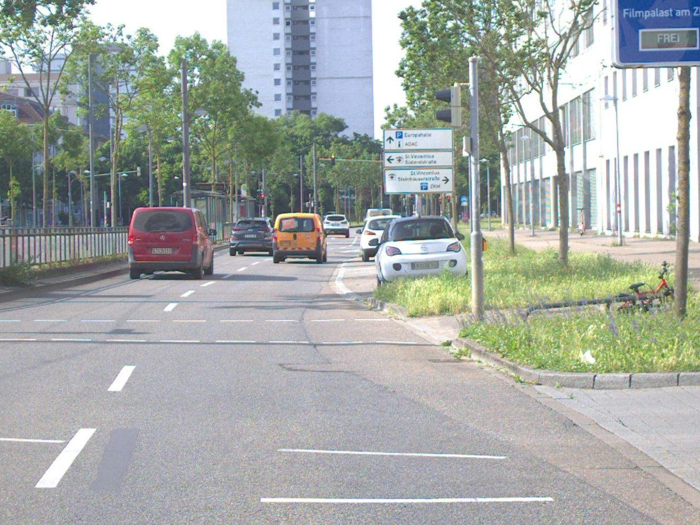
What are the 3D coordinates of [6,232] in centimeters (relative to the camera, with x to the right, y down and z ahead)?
(-703, -62, 3727)

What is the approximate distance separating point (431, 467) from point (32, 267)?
89.1ft

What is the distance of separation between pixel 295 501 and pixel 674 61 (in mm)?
8479

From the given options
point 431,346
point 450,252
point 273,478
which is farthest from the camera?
point 450,252

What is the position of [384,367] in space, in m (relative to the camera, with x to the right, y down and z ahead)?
(0.36, 1.12, 19.58)

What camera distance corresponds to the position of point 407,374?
1882 cm

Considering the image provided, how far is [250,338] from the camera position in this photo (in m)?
23.8

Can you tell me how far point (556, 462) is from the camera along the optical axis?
11741 mm

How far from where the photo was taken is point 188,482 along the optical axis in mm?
10806

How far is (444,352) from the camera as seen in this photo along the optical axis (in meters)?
21.7

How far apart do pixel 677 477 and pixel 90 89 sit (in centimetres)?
4927

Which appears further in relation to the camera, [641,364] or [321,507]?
[641,364]

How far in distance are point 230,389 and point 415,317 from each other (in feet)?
35.4

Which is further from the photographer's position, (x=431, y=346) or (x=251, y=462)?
(x=431, y=346)

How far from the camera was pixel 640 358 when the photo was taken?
17.1 meters

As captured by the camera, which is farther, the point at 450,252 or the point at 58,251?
the point at 58,251

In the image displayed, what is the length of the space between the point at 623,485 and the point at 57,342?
13.0 meters

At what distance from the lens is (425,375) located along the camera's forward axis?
18.5 meters

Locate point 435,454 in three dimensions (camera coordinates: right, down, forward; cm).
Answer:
(57, 127, 1224)

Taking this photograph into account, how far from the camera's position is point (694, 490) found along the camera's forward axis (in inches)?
417

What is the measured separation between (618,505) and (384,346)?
12.5 m

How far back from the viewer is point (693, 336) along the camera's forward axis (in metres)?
19.0

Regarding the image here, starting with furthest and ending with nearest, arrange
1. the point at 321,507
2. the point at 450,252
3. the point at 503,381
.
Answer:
the point at 450,252 > the point at 503,381 > the point at 321,507
